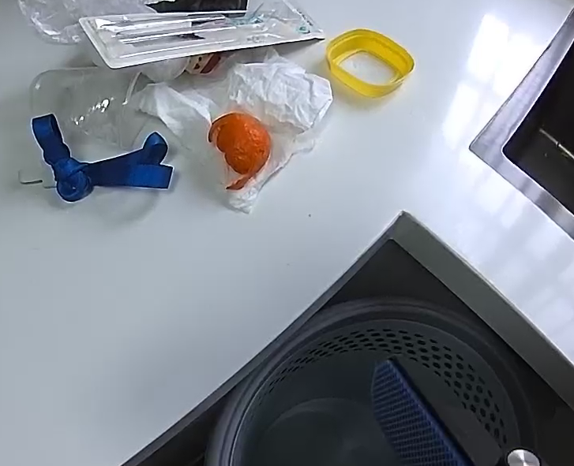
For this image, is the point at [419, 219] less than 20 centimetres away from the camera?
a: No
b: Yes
a: No
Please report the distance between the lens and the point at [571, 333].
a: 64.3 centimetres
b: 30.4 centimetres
b: 30.4 centimetres
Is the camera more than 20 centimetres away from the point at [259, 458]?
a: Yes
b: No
a: Yes
